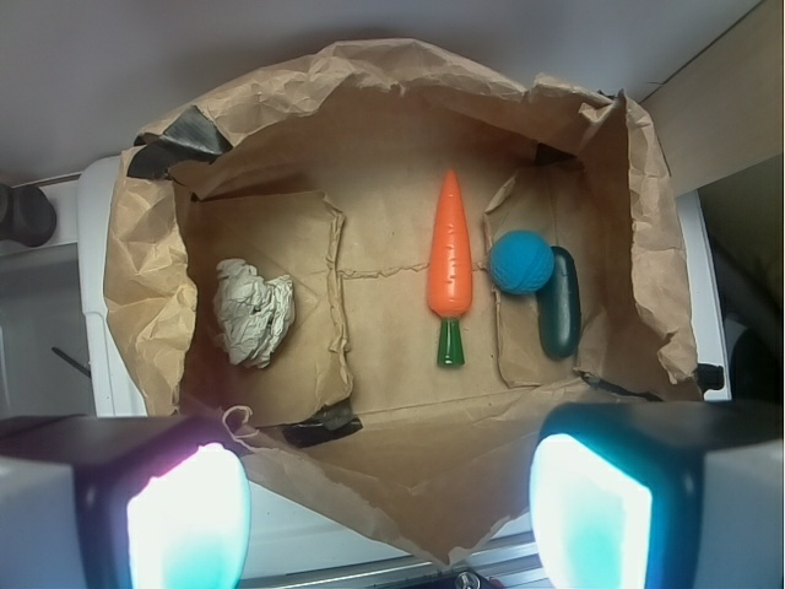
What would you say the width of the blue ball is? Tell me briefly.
The blue ball measures 37 millimetres across.
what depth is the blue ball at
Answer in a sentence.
The camera is separated from the blue ball by 229 millimetres.
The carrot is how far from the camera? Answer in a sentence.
The distance from the camera to the carrot is 247 millimetres.
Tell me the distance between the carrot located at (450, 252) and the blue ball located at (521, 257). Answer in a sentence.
Taking depth into account, the carrot located at (450, 252) and the blue ball located at (521, 257) are 42 millimetres apart.
